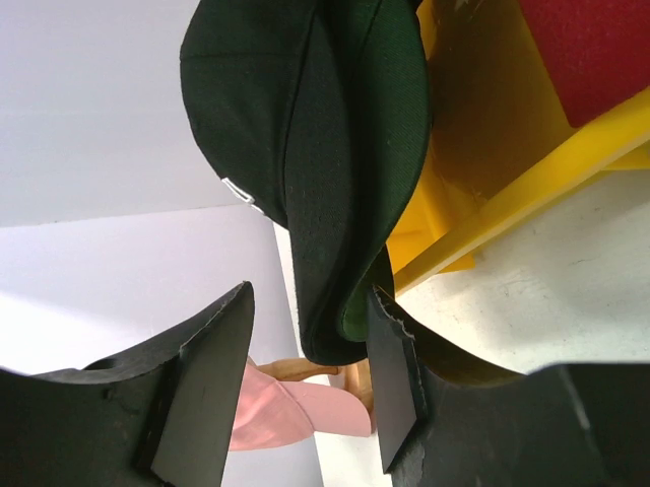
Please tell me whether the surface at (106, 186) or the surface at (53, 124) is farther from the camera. It would be the surface at (106, 186).
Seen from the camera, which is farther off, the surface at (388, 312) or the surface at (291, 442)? The surface at (291, 442) is more distant.
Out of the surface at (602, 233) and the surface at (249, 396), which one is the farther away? Probably the surface at (249, 396).
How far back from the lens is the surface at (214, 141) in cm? 20 centimetres from the camera.
